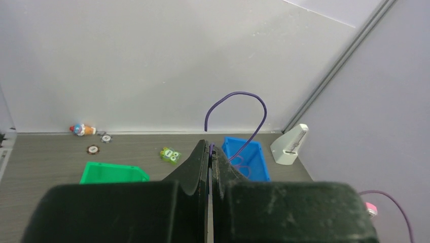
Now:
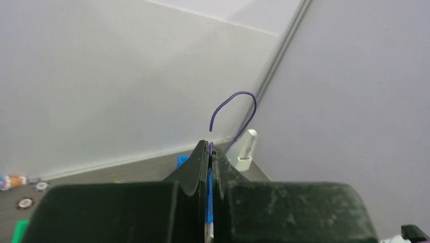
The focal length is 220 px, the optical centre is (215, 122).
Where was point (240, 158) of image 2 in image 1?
[285, 151]
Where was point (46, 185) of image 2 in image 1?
[110, 138]
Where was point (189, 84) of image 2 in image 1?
[248, 67]
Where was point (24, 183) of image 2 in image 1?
[93, 133]
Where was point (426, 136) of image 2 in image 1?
out of view
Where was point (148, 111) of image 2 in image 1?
[204, 88]
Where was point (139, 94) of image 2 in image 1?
[199, 70]
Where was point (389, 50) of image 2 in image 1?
out of view
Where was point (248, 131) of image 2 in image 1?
[300, 125]
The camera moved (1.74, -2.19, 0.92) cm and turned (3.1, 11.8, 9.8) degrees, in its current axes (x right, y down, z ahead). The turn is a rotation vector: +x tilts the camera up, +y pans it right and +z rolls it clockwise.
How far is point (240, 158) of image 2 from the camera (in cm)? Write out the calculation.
In image 1: (285, 151)
Lens distortion: small
With the camera's turn undone = (285, 151) rotated by (-3.1, -11.8, -9.8) degrees = (243, 153)
Disparity in y = 153 - 158 = -5 px, too small to triangulate
Depth by eye ~ 99.9 cm
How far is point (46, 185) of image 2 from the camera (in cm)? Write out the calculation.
In image 1: (110, 138)
Lens distortion: small
With the camera's turn undone = (110, 138) rotated by (-3.1, -11.8, -9.8) degrees = (53, 177)
Disparity in y = 177 - 185 = -8 px, too small to triangulate
Depth by eye ~ 68.2 cm
